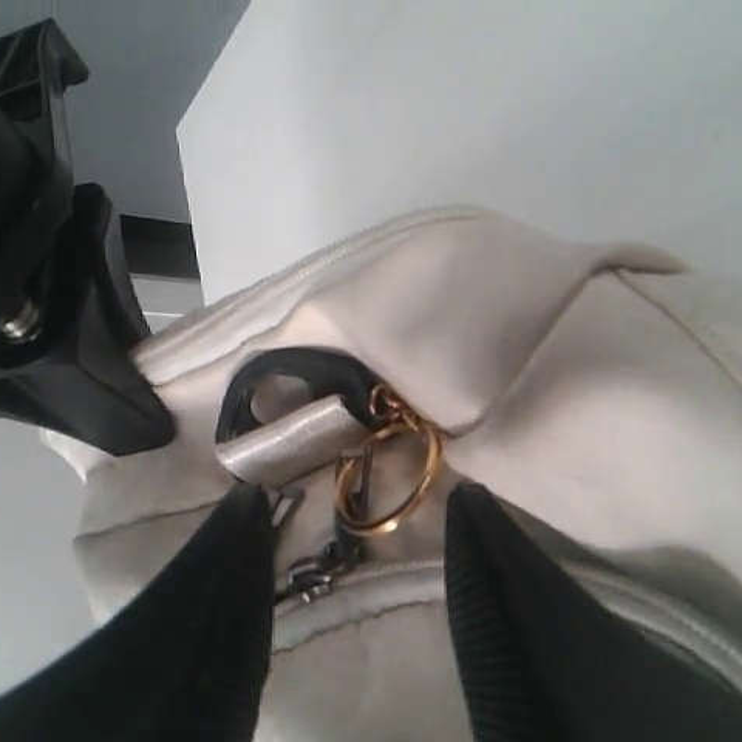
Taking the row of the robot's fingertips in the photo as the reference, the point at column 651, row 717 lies below it.
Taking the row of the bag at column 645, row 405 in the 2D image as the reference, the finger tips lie below it.
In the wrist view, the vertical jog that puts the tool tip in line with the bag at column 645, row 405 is 22 mm up.
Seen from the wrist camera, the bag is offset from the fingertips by 43 mm right.
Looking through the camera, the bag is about 115 mm away.
